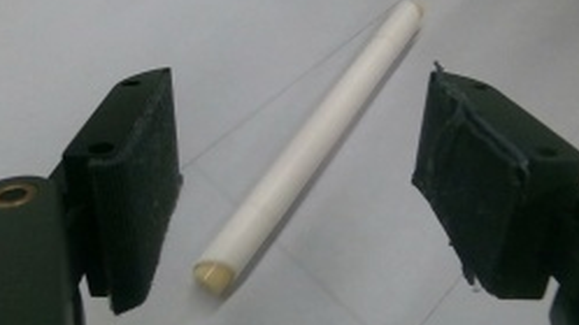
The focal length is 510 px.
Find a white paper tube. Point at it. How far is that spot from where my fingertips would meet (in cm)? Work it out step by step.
Where the fingertips would meet: at (287, 136), depth ≈ 10.8 cm
White paper tube: at (263, 210), depth ≈ 16.0 cm
Forward = object depth - fingertip depth = 16.0 - 10.8 = 5.2 cm
Right of the fingertips ≈ -0.5 cm
Down from the fingertips ≈ 2.1 cm
Total distance = sqrt(forward^2 + right^2 + down^2) = sqrt(5.2^2 + (-0.5)^2 + 2.1^2) = 5.6 cm
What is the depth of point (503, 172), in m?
0.080
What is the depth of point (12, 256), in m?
0.066
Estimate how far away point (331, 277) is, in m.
0.160
